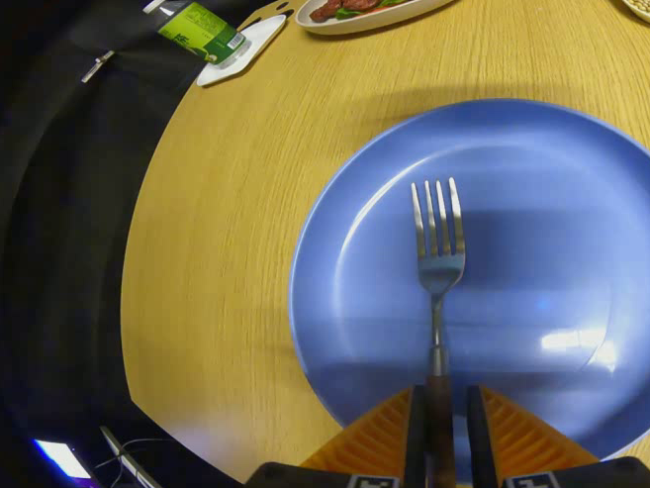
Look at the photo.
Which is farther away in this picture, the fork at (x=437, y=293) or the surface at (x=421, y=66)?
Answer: The surface at (x=421, y=66) is the farther one.
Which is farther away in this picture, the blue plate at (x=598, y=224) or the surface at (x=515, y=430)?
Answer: The blue plate at (x=598, y=224) is the farther one.
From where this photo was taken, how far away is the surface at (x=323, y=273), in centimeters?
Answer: Maybe 17.4 centimeters.
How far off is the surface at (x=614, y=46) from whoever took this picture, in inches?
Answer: 4.7 inches.
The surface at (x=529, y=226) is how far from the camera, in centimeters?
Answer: Close to 13.1 centimeters.
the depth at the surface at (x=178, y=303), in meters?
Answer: Approximately 0.293 meters.
